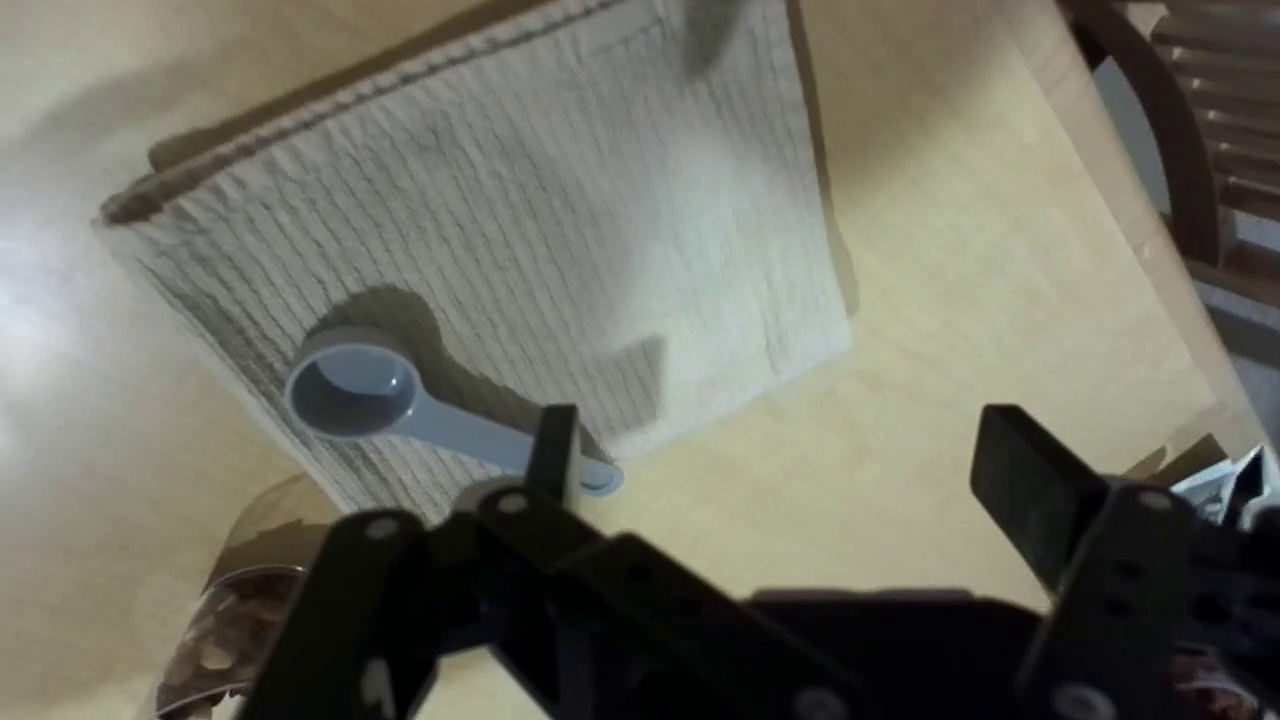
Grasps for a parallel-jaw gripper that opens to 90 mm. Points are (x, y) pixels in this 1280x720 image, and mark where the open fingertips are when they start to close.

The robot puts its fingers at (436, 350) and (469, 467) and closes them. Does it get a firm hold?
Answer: No

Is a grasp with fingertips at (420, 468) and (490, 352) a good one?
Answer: Yes

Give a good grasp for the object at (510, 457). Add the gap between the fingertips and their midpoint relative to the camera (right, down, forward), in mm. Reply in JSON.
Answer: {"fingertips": [[354, 466], [446, 282]], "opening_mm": 85, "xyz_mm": [-87, 6, 259]}

